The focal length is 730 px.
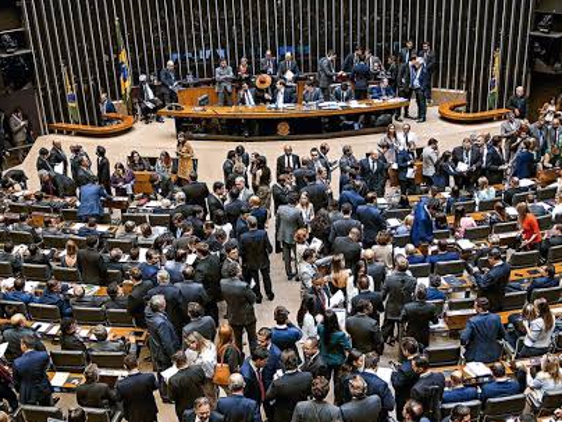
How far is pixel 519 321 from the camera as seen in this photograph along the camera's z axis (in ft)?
27.4

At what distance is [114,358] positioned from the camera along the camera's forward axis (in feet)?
26.5

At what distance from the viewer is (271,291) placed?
10.3m

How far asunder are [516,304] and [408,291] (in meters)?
1.54

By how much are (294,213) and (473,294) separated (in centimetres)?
269

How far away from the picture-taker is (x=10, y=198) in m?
12.9

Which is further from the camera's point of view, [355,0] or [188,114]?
[355,0]

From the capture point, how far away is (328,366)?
7679 mm

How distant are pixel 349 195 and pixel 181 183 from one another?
360cm

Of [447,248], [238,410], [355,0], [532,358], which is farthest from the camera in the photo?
[355,0]

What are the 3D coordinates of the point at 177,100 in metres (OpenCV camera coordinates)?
(-2.59, -2.74, 18.36)

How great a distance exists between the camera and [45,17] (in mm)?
18095

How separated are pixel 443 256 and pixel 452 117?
27.6ft

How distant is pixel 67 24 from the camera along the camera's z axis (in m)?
18.5

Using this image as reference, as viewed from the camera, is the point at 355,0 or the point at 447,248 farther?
the point at 355,0

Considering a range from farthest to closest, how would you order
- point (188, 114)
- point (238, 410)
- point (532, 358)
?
point (188, 114)
point (532, 358)
point (238, 410)

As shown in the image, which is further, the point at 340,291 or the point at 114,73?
the point at 114,73

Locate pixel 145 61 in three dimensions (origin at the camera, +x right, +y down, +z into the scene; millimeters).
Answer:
(-3630, -3975, 19703)

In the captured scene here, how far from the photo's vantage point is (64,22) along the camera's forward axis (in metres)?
18.4

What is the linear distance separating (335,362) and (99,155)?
7247 millimetres

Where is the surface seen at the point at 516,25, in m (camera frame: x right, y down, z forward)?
(5.91, -4.63, 18.40)

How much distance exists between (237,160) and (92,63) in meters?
8.28

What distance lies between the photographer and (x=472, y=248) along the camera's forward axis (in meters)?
10.3
